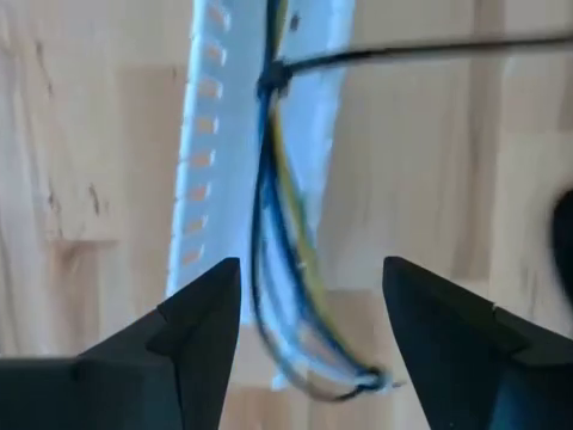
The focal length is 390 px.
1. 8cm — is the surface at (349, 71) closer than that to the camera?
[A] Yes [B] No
[B] No
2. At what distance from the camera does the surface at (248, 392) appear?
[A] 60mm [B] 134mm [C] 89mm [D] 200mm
[D] 200mm
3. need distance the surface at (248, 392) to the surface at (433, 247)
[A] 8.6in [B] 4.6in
[B] 4.6in
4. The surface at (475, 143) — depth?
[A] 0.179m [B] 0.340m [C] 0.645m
[A] 0.179m
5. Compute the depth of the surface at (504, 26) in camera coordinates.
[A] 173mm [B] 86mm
[A] 173mm
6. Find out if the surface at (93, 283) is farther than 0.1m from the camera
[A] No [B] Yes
[B] Yes
